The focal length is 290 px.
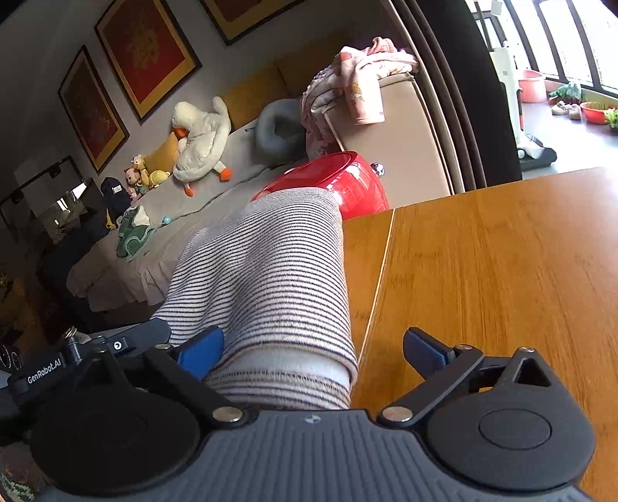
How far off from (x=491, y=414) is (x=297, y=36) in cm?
163.8

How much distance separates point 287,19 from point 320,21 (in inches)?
6.93

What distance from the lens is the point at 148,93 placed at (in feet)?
5.028

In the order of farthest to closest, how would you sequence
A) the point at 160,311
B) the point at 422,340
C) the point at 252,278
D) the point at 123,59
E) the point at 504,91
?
the point at 123,59 > the point at 504,91 > the point at 160,311 > the point at 252,278 > the point at 422,340

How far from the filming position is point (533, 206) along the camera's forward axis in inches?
7.62

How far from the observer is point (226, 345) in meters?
0.144

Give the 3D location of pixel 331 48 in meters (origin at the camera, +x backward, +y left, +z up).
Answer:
(-1.139, -0.094, 1.050)

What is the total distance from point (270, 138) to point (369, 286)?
1198 millimetres

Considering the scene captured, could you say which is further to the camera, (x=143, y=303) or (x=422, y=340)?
(x=143, y=303)

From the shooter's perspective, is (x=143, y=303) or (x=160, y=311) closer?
(x=160, y=311)

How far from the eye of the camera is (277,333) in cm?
13.0

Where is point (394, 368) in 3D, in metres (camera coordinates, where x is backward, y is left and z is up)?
(-0.153, -0.047, -0.061)

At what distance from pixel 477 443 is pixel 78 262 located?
2.647m

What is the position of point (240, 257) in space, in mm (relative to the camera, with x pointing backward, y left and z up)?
(-203, 52, 3)

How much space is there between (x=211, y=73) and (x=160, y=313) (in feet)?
5.674

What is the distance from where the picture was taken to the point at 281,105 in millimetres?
1165

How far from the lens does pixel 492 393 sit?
5.4 cm

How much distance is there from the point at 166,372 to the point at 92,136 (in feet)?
9.525

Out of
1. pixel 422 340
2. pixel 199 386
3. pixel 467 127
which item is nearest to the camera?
pixel 199 386

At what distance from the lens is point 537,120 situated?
162.4 cm

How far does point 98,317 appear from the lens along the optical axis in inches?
72.98

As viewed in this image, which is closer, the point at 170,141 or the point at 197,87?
the point at 197,87

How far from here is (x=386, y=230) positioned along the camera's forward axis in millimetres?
276
